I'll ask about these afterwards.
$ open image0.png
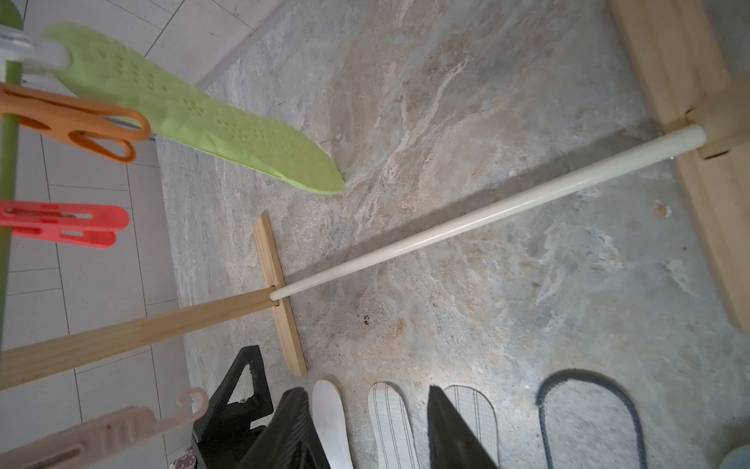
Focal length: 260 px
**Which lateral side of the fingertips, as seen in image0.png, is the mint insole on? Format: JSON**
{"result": "left"}

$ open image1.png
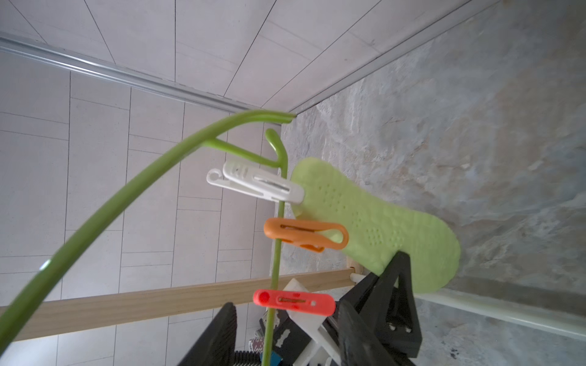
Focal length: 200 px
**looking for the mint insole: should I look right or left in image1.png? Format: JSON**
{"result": "right"}

